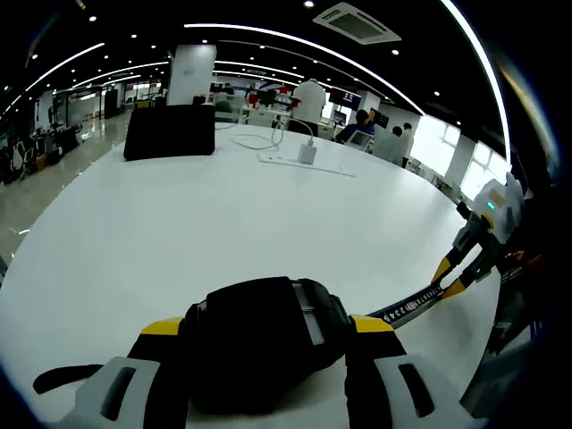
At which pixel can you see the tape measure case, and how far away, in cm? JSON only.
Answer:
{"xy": [264, 349], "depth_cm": 5.5}

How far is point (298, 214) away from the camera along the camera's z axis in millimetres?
280

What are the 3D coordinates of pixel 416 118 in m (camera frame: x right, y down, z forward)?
(4.312, -3.306, 3.867)

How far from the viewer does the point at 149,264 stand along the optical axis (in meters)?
0.153

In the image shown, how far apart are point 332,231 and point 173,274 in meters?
0.212

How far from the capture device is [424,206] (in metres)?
0.537

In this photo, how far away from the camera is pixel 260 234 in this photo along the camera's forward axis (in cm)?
22.6

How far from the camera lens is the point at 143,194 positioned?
0.781 feet

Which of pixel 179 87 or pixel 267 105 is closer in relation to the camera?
pixel 267 105

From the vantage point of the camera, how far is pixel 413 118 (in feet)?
13.079

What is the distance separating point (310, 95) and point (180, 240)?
301.0cm

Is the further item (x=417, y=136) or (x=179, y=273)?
(x=417, y=136)

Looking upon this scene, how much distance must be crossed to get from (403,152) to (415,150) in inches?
164.36

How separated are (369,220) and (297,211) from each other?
0.145m

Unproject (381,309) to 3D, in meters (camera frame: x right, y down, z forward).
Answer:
(0.104, 0.081, 0.153)

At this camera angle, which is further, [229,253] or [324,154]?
[324,154]

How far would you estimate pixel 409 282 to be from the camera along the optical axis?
208 mm

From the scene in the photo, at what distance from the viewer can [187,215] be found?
22.3cm
